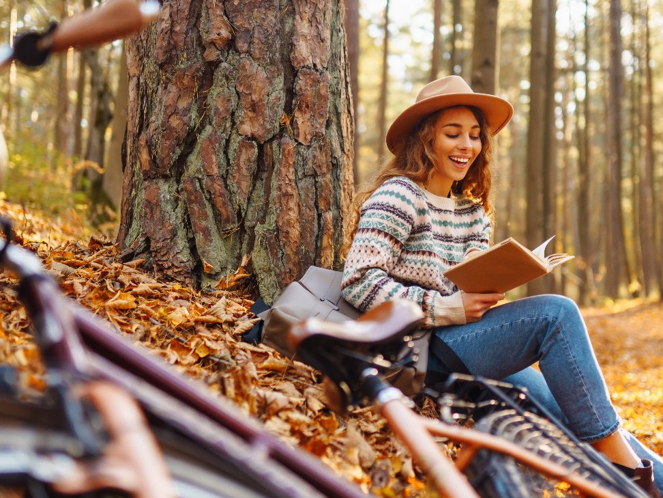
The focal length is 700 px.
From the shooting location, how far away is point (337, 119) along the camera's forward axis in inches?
148

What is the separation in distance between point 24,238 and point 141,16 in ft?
10.4

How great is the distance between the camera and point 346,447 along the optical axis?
258 cm

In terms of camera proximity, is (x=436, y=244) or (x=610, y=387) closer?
(x=436, y=244)

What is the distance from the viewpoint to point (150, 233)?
364cm

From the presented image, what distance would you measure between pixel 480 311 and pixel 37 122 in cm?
2604

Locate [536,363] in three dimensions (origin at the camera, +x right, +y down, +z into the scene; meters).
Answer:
(0.93, 0.51, 3.16)

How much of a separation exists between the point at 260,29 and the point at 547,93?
357 inches

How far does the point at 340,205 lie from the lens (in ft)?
12.3

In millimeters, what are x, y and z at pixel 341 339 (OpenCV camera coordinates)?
(27, 241, 1887)

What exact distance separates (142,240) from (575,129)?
2519 centimetres

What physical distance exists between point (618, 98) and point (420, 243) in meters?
17.4

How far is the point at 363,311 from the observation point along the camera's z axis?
3.02m

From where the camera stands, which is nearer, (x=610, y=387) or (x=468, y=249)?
(x=468, y=249)

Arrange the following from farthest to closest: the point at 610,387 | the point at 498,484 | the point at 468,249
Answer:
the point at 610,387 → the point at 468,249 → the point at 498,484

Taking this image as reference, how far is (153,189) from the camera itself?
3.63 meters

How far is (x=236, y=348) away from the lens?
308 cm

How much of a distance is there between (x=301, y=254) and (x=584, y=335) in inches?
56.8

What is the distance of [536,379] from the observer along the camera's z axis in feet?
10.8

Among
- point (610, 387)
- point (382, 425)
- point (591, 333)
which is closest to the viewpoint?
point (382, 425)

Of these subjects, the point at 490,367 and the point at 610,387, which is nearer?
the point at 490,367

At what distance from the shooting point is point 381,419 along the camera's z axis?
2.95 m

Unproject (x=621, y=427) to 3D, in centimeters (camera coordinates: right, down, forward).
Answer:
(123, 76, 297)
